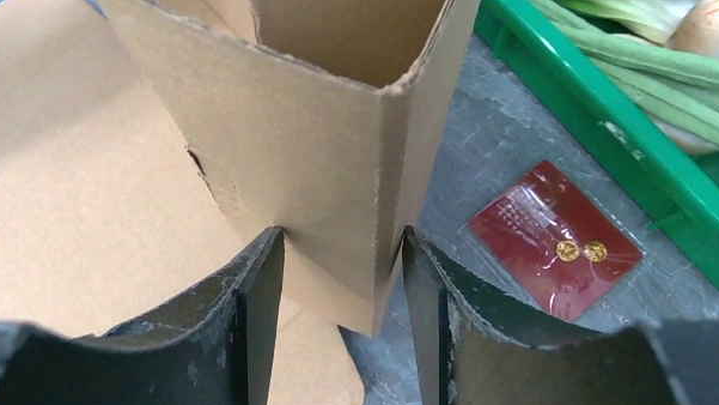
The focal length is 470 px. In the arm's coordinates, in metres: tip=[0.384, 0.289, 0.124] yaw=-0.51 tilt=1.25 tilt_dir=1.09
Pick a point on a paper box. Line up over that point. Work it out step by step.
Paper box: pixel (343, 90)
Going straight down, the gripper lands at: (341, 239)
Gap right in the picture ~ 0.009 m
Gap up in the picture ~ 0.005 m
Picture right, in the arm's axes = (cos(yaw), sin(yaw)) = (cos(-0.51), sin(-0.51)) = (0.873, -0.488)
Picture up, in the arm's axes = (-sin(yaw), cos(yaw)) = (0.488, 0.873)
Move = gap right * picture right + gap up * picture up = 0.009 * (0.873, -0.488) + 0.005 * (0.488, 0.873) = (0.010, 0.000) m
Target = tip + move = (0.384, 0.289) + (0.010, 0.000) = (0.394, 0.289) m
Distance to move = sqrt(0.010**2 + 0.000**2) = 0.010 m
Lined up already (within 0.02 m)? 0.010 < 0.02, so yes
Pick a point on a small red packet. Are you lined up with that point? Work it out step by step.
Small red packet: pixel (550, 237)
Going straight down, the gripper lands at: (341, 239)
Gap right in the picture ~ 0.102 m
Gap up in the picture ~ 0.023 m
Picture right, in the arm's axes = (cos(yaw), sin(yaw)) = (cos(-0.51), sin(-0.51)) = (0.873, -0.488)
Picture up, in the arm's axes = (-sin(yaw), cos(yaw)) = (0.488, 0.873)
Move = gap right * picture right + gap up * picture up = 0.102 * (0.873, -0.488) + 0.023 * (0.488, 0.873) = (0.100, -0.030) m
Target = tip + move = (0.384, 0.289) + (0.100, -0.030) = (0.484, 0.259) m
Distance to move = sqrt(0.100**2 + (-0.030)**2) = 0.104 m
Lined up (within 0.02 m)? 0.104 >= 0.02, so no
